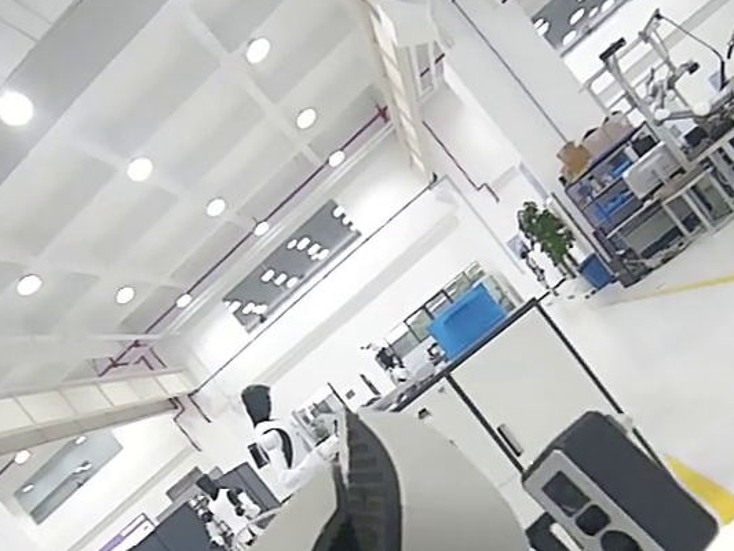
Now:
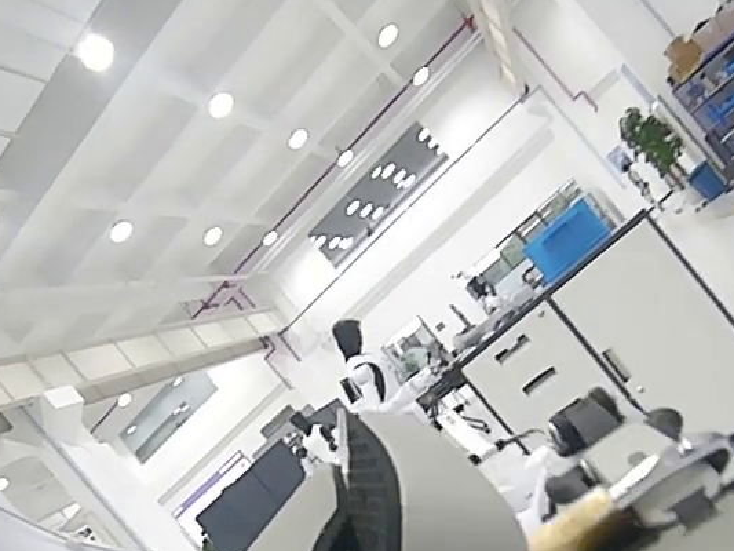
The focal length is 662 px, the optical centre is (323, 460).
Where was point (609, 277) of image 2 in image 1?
[503, 358]
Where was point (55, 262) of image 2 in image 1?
out of view
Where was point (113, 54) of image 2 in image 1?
[32, 111]
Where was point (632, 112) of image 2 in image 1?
[529, 205]
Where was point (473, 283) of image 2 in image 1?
[381, 354]
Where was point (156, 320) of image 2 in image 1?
[60, 376]
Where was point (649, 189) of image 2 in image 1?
[544, 275]
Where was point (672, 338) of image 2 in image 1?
[559, 415]
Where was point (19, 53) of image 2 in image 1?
out of view
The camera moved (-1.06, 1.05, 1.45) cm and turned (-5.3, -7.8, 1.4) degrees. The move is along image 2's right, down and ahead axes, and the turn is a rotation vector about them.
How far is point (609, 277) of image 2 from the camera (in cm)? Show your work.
In image 1: (503, 358)
Lens distortion: small
Without the rotation = (503, 358) rotated by (5.3, 7.8, -1.4) degrees = (605, 282)
Shift in y = 282 - 277 = 5 px, too small to triangulate
Depth by eye ~ 212.9 cm
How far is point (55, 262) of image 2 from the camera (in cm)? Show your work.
In image 1: out of view, so can't triangulate
Depth by eye ~ 502.9 cm
